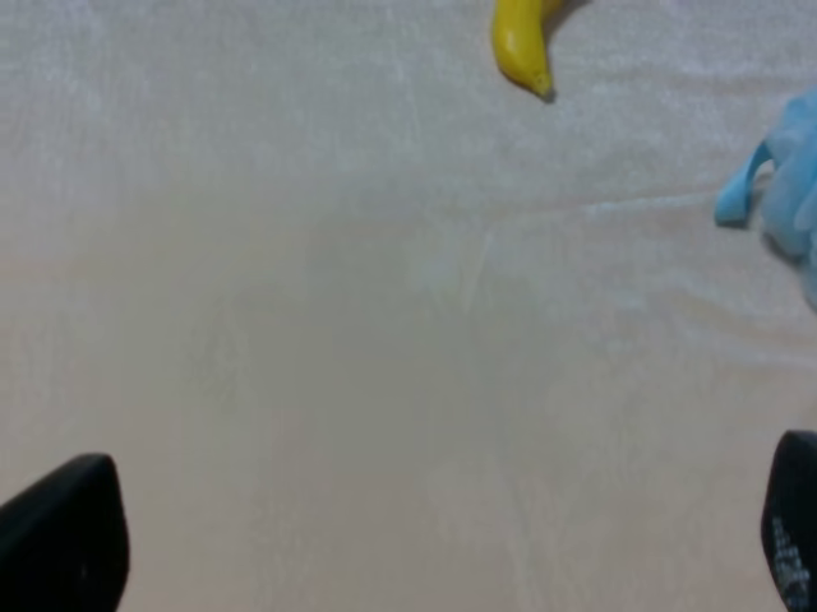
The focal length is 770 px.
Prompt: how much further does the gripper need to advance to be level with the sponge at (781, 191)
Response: ~328 mm.

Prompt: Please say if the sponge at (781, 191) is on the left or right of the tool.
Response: Right.

